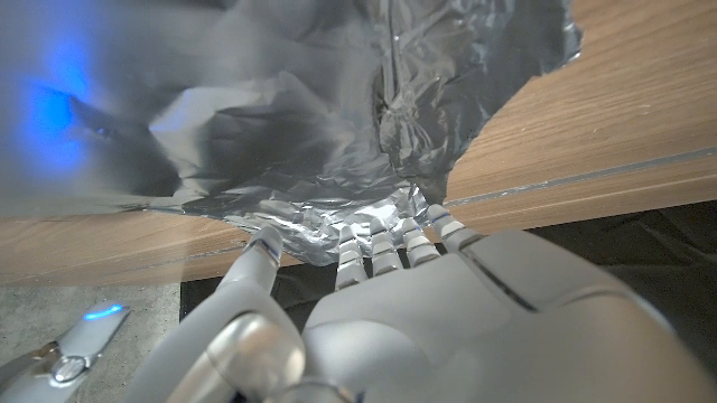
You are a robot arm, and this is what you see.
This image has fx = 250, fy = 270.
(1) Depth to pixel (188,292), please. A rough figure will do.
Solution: Approximately 81 cm
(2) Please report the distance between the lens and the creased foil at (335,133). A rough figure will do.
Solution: Approximately 12 cm
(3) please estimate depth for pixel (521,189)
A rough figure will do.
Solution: Approximately 26 cm
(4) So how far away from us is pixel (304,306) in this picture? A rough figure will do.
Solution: Approximately 61 cm
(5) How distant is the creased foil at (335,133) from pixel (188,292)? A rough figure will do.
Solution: Approximately 91 cm
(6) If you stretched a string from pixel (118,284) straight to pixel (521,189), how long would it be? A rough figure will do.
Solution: Approximately 94 cm
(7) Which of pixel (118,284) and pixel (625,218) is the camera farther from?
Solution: Pixel (118,284)
